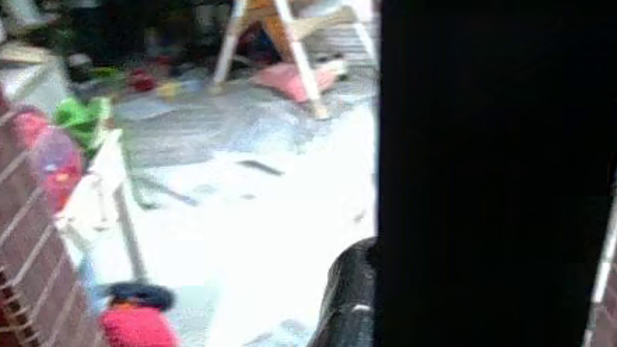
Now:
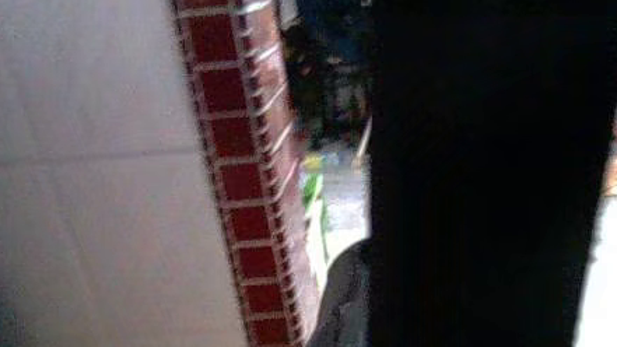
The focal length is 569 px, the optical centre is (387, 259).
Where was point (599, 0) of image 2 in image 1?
on the gripper
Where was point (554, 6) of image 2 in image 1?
on the gripper
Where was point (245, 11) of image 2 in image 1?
out of view
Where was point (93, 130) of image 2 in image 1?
out of view
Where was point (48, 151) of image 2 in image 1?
out of view
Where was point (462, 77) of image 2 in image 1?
on the gripper
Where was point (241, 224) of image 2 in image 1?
out of view
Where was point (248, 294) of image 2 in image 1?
out of view
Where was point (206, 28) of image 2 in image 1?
out of view
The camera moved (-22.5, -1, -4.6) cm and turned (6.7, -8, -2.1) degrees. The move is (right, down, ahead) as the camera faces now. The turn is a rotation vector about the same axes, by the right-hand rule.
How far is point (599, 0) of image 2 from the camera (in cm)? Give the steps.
Same point in image 1: it moves with the camera, so can't triangulate
Depth by eye ~ 5.0 cm
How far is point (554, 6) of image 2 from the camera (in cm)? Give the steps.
Same point in image 1: it moves with the camera, so can't triangulate
Depth by eye ~ 4.8 cm
